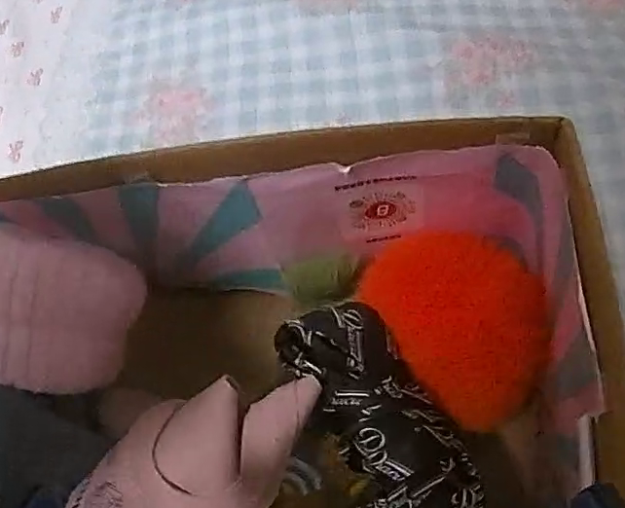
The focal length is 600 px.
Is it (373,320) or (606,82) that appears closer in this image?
(373,320)

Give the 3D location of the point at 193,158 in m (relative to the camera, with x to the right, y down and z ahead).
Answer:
(-0.035, -0.029, 0.174)

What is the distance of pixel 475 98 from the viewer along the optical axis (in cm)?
28.1

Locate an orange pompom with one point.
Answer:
[455, 328]

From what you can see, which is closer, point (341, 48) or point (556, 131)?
point (556, 131)

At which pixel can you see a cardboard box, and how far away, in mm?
(601, 338), 134 mm

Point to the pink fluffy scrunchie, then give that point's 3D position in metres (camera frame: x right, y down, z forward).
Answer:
(46, 318), at (-0.089, 0.020, 0.185)

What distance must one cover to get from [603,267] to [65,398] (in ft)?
0.589

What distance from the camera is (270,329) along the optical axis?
247 mm

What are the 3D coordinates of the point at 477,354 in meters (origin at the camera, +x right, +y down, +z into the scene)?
(0.052, 0.031, 0.180)

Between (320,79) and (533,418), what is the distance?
0.195m

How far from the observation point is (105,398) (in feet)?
0.694

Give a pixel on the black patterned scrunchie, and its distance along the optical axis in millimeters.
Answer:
[406,484], 159 millimeters

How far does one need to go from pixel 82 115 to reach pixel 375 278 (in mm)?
222

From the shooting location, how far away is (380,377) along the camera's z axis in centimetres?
17.8

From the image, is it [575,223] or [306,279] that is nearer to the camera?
[575,223]

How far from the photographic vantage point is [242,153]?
17.2 cm

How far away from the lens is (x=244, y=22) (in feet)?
1.086

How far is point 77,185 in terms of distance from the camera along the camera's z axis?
185 millimetres

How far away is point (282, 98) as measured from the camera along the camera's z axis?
0.302m

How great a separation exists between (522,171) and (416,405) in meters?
0.077
